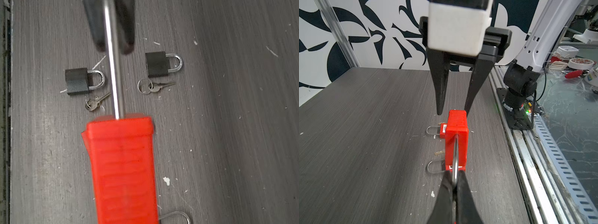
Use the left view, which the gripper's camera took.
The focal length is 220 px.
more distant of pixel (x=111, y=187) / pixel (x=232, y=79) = pixel (x=232, y=79)
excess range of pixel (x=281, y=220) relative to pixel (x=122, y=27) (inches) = 7.3
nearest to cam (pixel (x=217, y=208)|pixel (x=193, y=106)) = pixel (x=217, y=208)
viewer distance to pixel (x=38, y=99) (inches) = 11.9
